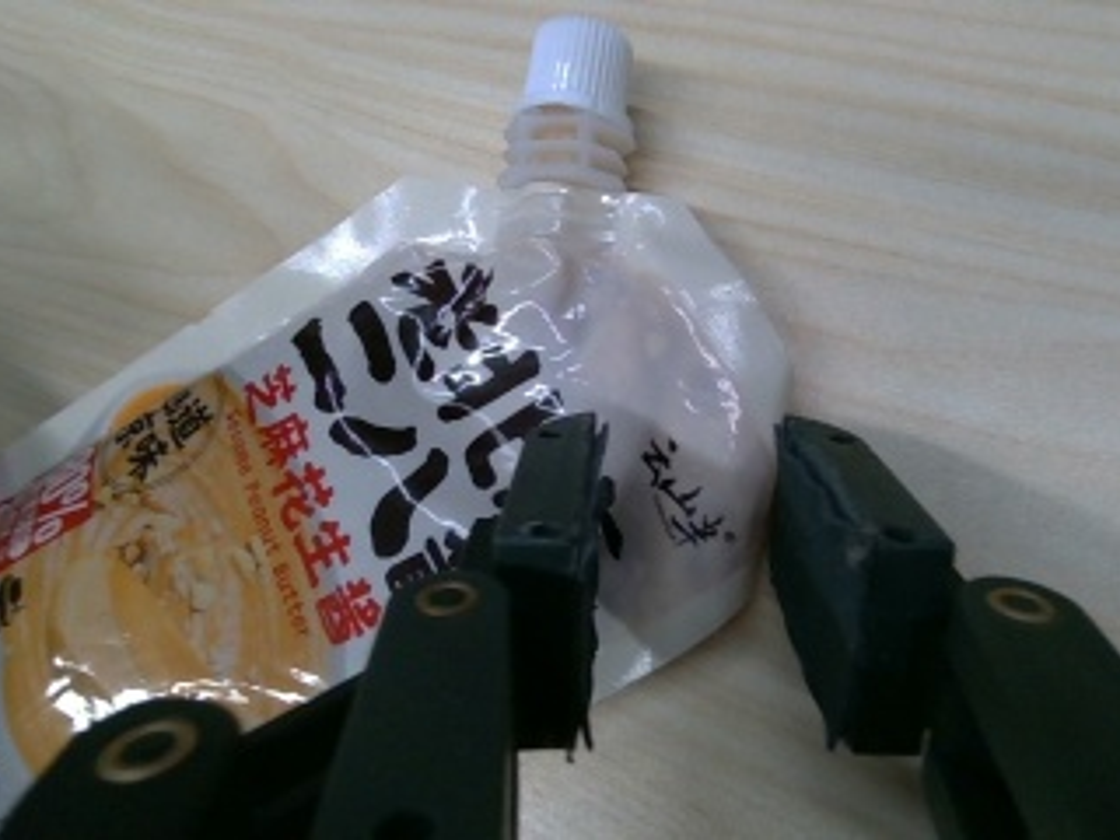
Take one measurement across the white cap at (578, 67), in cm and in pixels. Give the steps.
Real span ≈ 1.6 cm
Endpoints: (532, 59), (625, 77)
Span in pixels = √((625 - 532)² + (77 - 59)²) = 95 px
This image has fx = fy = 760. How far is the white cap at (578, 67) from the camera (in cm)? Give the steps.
Depth = focal length × real span / span in pixels = 760 × 1.6 / 95 = 12.8 cm
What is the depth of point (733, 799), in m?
0.105
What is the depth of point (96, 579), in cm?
11.6
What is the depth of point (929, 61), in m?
0.126
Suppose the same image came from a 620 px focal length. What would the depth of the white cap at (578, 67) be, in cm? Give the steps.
Depth = focal length × real span / span in pixels = 620 × 1.6 / 95 = 10.4 cm
